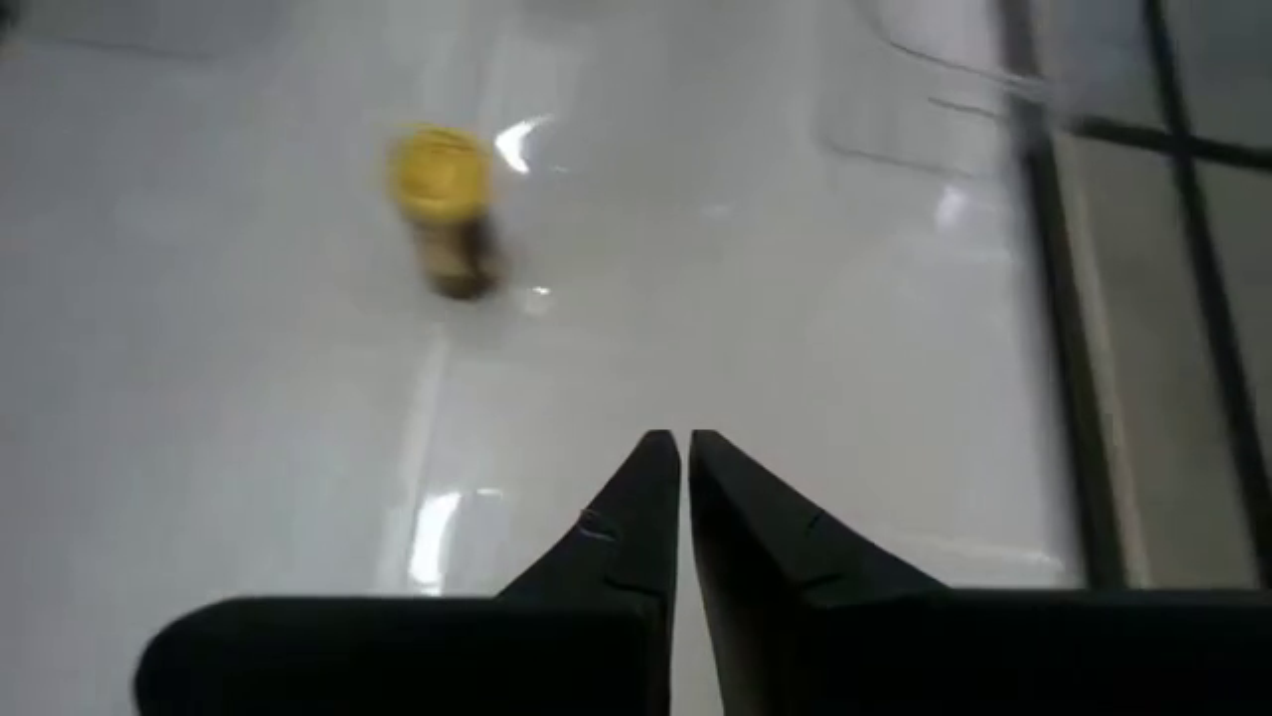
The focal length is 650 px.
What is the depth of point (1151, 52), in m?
1.55
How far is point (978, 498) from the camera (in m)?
0.40
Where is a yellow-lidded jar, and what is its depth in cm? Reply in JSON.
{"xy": [440, 179], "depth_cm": 30.5}
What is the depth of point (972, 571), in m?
0.38
